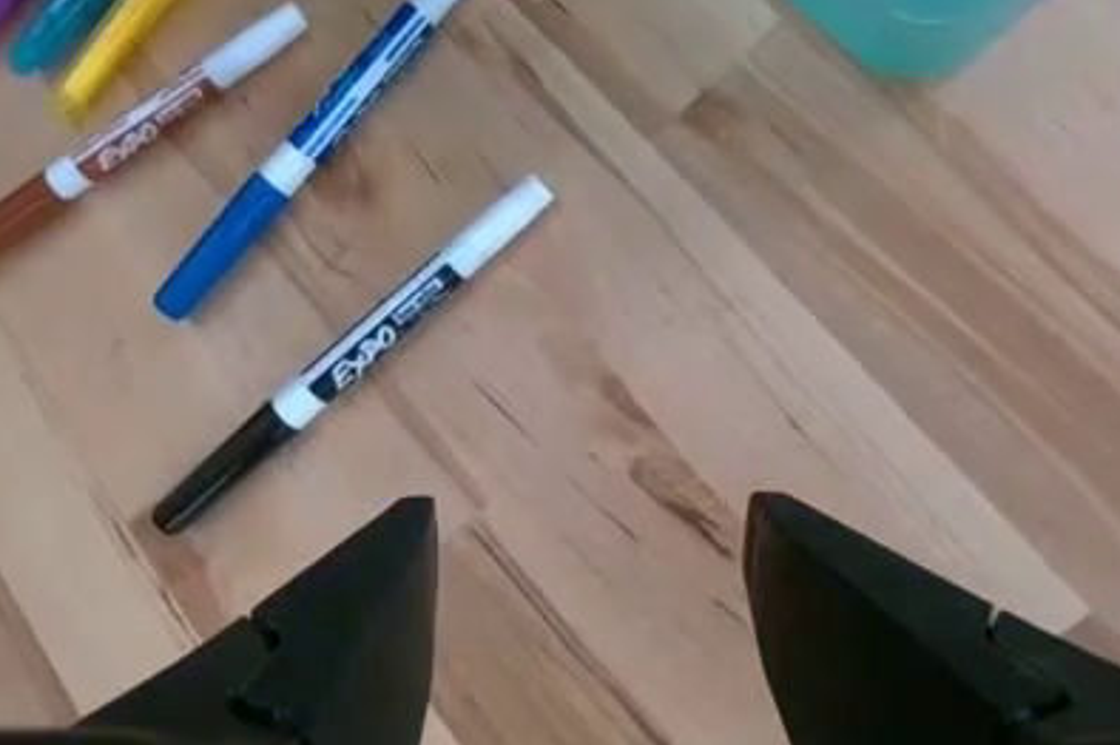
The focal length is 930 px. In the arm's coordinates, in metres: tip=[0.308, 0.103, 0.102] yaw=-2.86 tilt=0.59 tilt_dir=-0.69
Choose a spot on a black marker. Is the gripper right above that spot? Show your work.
Black marker: pixel (351, 356)
Going straight down, the gripper lands at: (733, 509)
Error right in the picture ≈ -0.092 m
Error up in the picture ≈ 0.038 m
Picture right, in the arm's axes = (cos(yaw), sin(yaw)) = (cos(-2.86), sin(-2.86)) = (-0.961, -0.278)
Picture up, in the arm's axes = (-sin(yaw), cos(yaw)) = (0.278, -0.961)
Move = error right × picture right + error up × picture up = -0.092 × (-0.961, -0.278) + 0.038 × (0.278, -0.961) = (0.099, -0.011) m
Goal = tip + move = (0.308, 0.103) + (0.099, -0.011) = (0.407, 0.092) m
Distance to move = √(0.099² + (-0.011)²) = 0.100 m
Lined up (within 0.02 m)? 0.100 ≥ 0.02, so no
